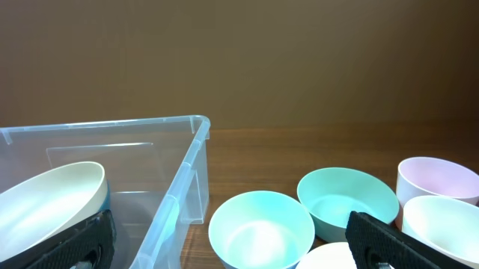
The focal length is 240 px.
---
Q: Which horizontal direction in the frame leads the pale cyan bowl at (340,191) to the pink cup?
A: right
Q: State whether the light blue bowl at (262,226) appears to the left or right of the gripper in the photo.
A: right
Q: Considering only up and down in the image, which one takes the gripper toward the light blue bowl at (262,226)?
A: down
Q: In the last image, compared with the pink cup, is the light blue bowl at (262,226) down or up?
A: down
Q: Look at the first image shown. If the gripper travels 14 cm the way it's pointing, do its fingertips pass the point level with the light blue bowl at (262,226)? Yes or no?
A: no
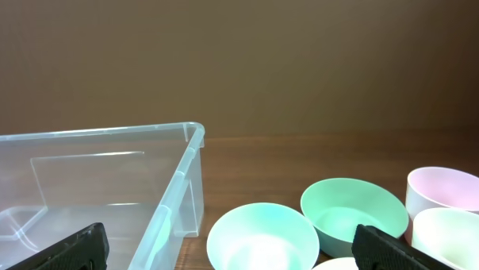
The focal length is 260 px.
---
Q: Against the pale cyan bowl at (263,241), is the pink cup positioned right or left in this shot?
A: right
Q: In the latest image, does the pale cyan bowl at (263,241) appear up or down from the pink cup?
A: down
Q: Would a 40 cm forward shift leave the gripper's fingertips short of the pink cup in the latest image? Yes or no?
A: no
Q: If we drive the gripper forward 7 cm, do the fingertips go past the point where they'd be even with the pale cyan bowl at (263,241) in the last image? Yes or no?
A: no
